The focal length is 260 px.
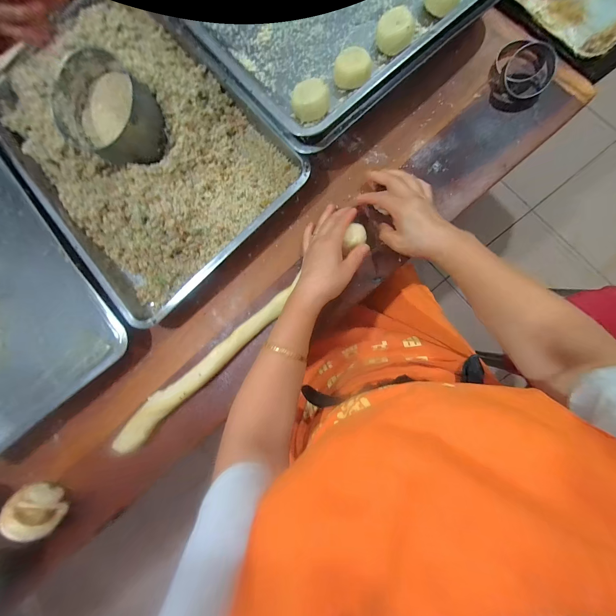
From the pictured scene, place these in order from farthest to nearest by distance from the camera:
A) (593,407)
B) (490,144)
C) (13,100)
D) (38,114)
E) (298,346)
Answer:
(13,100) → (38,114) → (490,144) → (298,346) → (593,407)

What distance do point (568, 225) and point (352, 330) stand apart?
97.7cm

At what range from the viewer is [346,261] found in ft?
1.177

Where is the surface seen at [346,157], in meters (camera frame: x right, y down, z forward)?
(0.065, -0.252, 0.439)

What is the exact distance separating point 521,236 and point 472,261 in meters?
0.931

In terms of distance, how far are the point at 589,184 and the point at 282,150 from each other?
114.2cm

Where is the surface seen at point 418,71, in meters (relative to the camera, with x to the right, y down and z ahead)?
(0.178, -0.378, 0.422)

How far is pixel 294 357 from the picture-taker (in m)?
0.336

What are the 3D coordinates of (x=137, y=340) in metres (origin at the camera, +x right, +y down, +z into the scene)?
(-0.309, 0.059, 0.475)

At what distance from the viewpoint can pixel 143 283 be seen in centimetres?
47.6

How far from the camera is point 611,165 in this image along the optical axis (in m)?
0.897

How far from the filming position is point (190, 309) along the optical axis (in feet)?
1.532

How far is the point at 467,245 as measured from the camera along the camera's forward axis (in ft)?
1.105

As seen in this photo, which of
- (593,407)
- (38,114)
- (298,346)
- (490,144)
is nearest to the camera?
(593,407)

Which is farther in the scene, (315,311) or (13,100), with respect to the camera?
(13,100)

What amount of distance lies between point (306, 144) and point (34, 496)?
29.45 inches

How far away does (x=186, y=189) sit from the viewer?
43.6 cm

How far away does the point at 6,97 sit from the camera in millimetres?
525

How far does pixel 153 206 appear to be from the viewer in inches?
16.54

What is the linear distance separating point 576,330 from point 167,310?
524mm

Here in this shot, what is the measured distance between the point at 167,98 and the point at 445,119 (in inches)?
17.53

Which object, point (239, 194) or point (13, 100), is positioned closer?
point (239, 194)

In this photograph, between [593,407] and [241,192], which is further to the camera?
[241,192]
